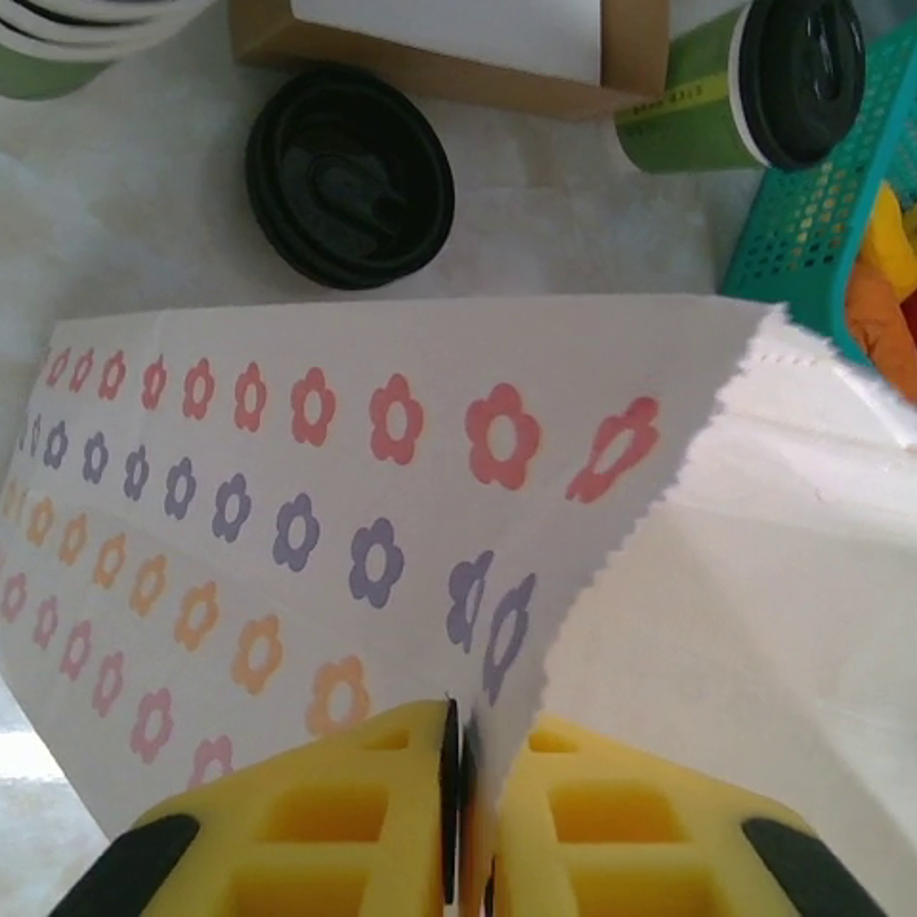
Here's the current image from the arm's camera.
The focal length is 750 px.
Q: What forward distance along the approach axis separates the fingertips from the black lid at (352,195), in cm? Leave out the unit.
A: 27.5
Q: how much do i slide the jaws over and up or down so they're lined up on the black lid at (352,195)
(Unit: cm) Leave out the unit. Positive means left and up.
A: 5.2, 3.4
